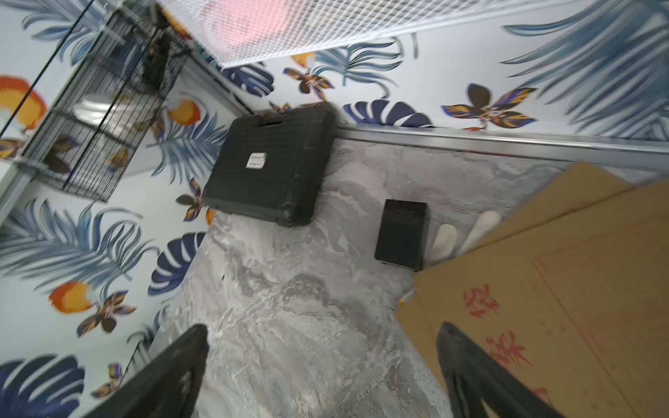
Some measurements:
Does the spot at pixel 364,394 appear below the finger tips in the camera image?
Yes.

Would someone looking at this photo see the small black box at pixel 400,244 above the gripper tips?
Yes.

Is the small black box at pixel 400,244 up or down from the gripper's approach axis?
Move down.

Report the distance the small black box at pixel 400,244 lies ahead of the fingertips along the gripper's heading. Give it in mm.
The small black box at pixel 400,244: 253 mm.

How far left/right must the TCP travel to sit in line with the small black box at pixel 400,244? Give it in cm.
Something like 12.2 cm right.

